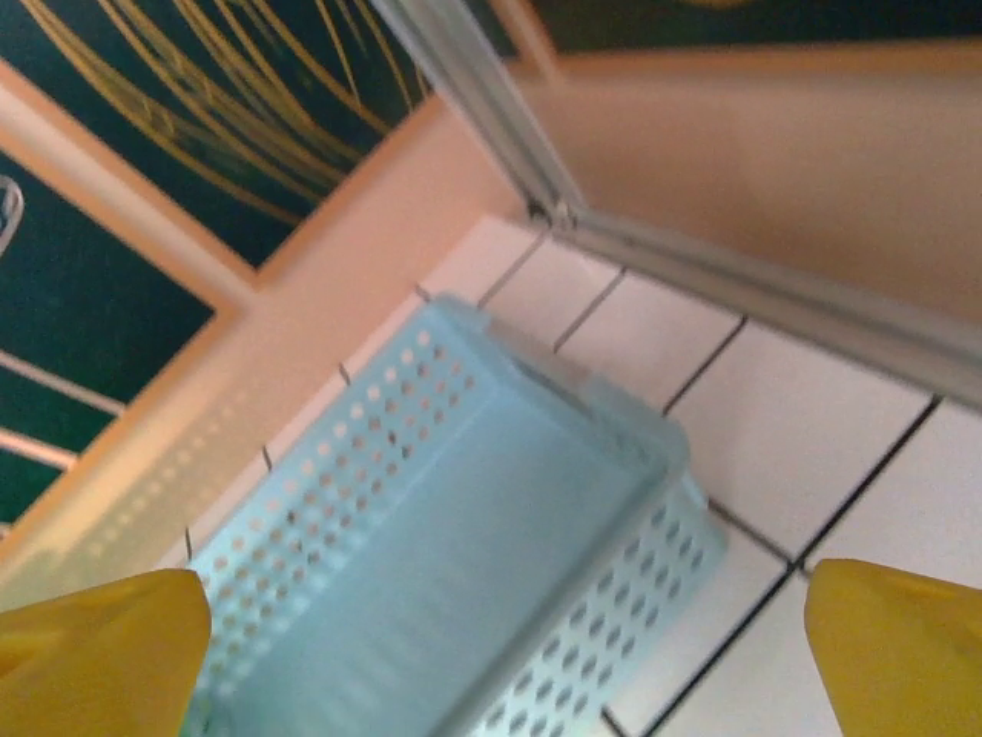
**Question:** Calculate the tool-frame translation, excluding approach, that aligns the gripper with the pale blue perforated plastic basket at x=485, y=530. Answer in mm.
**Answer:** left 6, down 159

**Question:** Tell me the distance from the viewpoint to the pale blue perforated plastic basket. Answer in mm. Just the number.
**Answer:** 343

